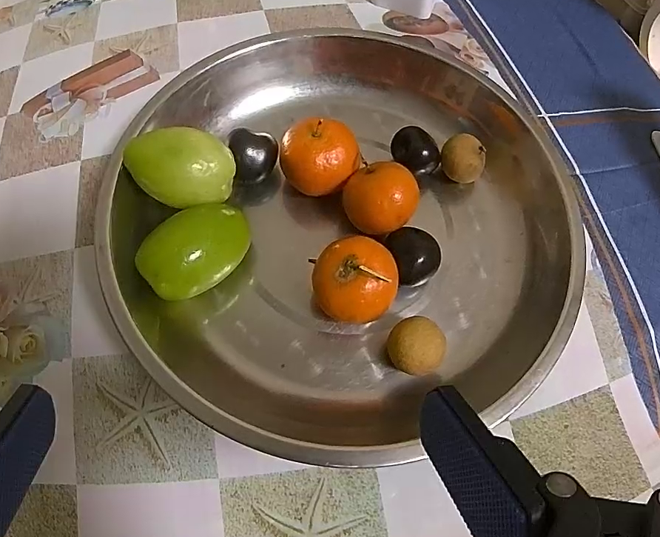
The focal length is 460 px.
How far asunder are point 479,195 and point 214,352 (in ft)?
0.521

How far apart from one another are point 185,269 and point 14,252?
115mm

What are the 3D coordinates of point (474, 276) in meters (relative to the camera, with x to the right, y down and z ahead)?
(0.072, 0.004, 0.218)

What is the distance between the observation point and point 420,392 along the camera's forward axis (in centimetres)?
19.1

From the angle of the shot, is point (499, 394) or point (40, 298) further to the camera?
point (40, 298)

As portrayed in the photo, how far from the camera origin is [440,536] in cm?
16.1

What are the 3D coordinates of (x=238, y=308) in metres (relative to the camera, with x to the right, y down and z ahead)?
(-0.041, 0.018, 0.203)

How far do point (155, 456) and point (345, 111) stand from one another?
0.208 metres

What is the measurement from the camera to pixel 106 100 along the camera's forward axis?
25.3cm

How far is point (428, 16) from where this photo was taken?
1.008ft

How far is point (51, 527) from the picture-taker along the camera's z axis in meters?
0.149

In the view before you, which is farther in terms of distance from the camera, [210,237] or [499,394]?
[210,237]

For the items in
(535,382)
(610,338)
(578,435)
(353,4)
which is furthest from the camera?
(353,4)

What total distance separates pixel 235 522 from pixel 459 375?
113 millimetres

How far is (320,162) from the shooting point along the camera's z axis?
20.6 cm

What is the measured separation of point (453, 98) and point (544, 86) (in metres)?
0.099

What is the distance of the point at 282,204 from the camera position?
0.745 ft

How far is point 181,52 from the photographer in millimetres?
273

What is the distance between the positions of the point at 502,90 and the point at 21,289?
0.285 meters

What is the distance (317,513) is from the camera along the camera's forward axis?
16.6 cm

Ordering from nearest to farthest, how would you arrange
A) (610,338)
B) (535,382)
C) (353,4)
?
1. (535,382)
2. (610,338)
3. (353,4)

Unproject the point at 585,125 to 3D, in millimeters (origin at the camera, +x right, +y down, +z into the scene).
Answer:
(185, -96, 272)
